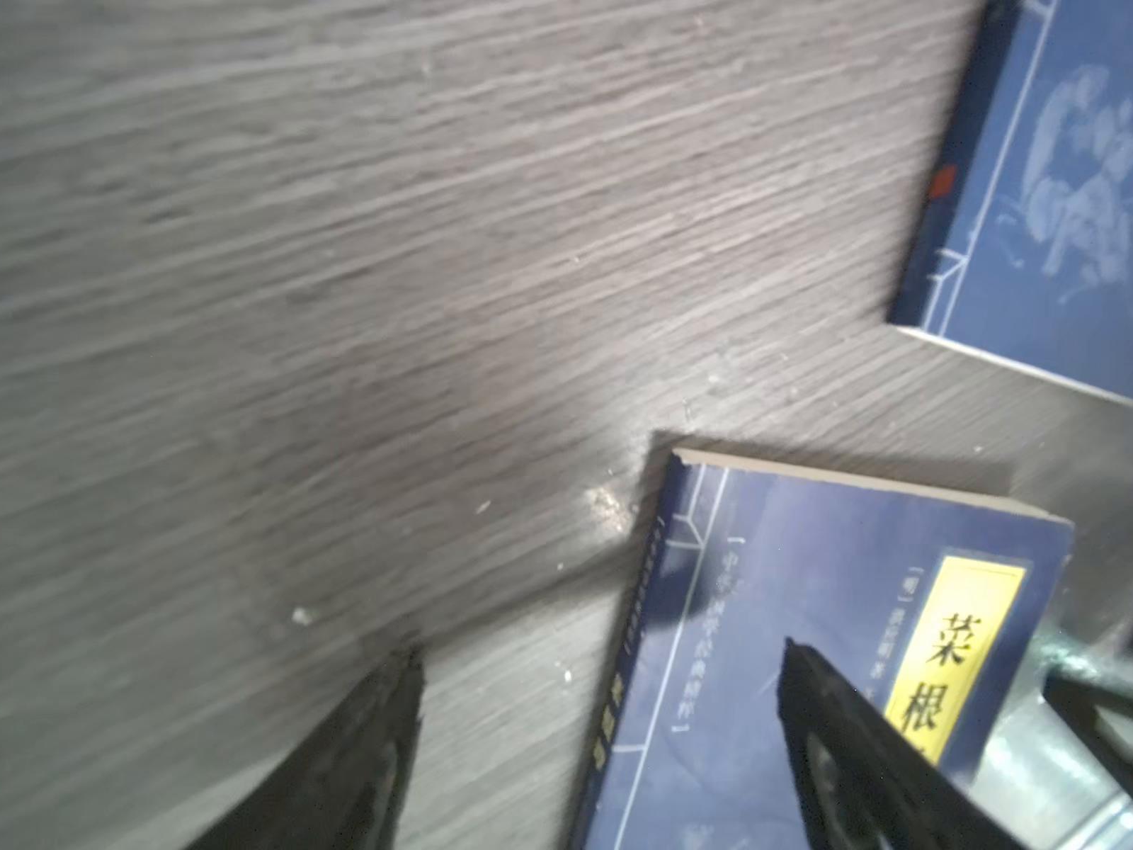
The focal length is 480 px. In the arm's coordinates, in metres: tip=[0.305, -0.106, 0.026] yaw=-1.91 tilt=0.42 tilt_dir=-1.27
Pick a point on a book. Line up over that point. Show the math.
Book: at (908, 576)
Going straight down, the gripper lands at: (573, 634)
Error right in the picture ~ 0.087 m
Error up in the picture ~ 0.003 m
Picture right, in the arm's axes = (cos(yaw), sin(yaw)) = (cos(-1.91), sin(-1.91)) = (-0.333, -0.943)
Picture up, in the arm's axes = (-sin(yaw), cos(yaw)) = (0.943, -0.333)
Move = error right * picture right + error up * picture up = 0.087 * (-0.333, -0.943) + 0.003 * (0.943, -0.333) = (-0.026, -0.083) m
New position = tip + move = (0.305, -0.106) + (-0.026, -0.083) = (0.279, -0.189) m
Length of the move = sqrt((-0.026)**2 + (-0.083)**2) = 0.087 m
Lined up already (within 0.02 m)? 0.087 >= 0.02, so no
